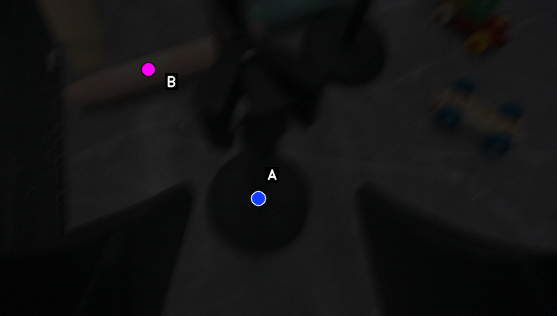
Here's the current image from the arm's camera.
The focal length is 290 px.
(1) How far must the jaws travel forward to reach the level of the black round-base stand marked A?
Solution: about 6.8 cm
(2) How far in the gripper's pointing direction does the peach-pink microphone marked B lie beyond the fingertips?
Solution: about 20.1 cm
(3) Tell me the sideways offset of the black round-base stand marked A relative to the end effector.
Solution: left by 1.9 cm
